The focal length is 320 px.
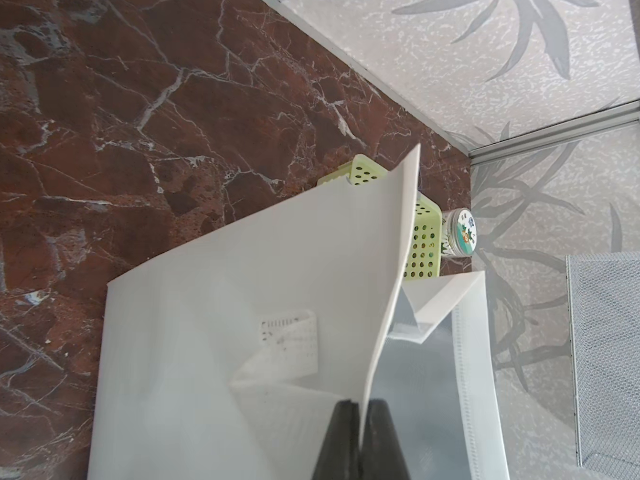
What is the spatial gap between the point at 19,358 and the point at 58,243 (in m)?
0.082

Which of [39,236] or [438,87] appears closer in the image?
[39,236]

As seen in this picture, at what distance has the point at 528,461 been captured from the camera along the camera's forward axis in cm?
64.1

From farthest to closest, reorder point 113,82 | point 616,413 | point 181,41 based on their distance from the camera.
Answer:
point 616,413 → point 181,41 → point 113,82

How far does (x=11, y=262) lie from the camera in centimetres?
27.0

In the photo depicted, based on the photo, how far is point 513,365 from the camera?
69.2cm

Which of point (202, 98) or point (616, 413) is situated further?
point (616, 413)

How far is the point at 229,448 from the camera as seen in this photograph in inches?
5.96

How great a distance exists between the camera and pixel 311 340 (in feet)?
0.422

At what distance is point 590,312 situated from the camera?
573 mm

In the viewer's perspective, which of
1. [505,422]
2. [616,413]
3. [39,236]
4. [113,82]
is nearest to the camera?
[39,236]

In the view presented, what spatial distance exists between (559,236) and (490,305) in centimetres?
21.8

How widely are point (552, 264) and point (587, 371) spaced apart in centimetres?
21.1

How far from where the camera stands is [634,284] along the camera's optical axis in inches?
20.49

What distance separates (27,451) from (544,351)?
80.5 centimetres

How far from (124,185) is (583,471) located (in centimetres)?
86.7

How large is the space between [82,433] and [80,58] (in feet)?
0.959

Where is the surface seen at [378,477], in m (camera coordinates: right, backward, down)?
(0.012, -0.065, 0.045)

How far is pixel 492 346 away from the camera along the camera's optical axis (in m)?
0.734

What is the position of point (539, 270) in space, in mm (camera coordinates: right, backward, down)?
(506, -677, 65)

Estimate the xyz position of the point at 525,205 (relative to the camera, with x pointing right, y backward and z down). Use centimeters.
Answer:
(50.2, -71.9, -8.0)

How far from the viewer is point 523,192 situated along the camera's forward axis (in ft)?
2.389

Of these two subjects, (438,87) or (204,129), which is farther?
(438,87)
